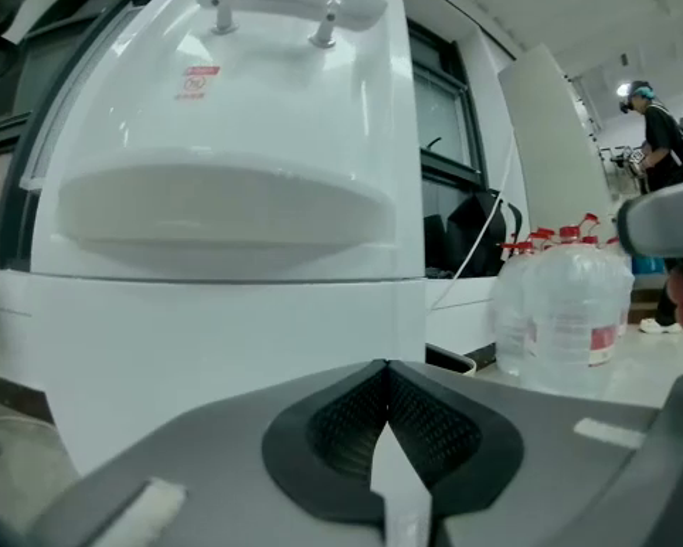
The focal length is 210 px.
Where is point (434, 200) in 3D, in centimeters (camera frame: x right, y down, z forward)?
(56.7, -45.7, 119.5)

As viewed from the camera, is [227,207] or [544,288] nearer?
[227,207]

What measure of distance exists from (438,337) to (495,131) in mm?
1366

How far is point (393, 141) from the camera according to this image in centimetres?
14.6

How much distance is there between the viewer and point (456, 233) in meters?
0.895

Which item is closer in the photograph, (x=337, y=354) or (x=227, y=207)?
(x=227, y=207)

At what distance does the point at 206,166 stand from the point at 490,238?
36.53 inches

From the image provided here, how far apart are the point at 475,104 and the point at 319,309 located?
6.039ft

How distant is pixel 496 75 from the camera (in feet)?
2.862

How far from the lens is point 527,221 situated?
0.883 m

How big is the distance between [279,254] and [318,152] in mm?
94

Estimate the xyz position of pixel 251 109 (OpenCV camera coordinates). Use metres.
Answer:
(-0.078, -0.128, 0.143)

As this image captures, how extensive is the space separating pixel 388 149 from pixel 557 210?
3.981 ft

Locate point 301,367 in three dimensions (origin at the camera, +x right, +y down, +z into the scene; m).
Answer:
(-0.025, 0.056, 0.124)

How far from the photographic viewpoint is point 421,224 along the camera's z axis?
0.489 feet

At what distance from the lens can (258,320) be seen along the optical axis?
118mm

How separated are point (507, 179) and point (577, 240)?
32.89 inches

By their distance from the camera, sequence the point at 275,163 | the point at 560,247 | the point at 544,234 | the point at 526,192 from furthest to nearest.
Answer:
the point at 526,192, the point at 544,234, the point at 560,247, the point at 275,163

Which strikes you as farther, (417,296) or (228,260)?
(417,296)

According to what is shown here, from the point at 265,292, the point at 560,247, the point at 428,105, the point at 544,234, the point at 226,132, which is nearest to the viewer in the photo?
the point at 265,292

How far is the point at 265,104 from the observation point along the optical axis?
146 mm

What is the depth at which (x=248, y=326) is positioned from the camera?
116 millimetres

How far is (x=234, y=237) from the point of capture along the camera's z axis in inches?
4.22
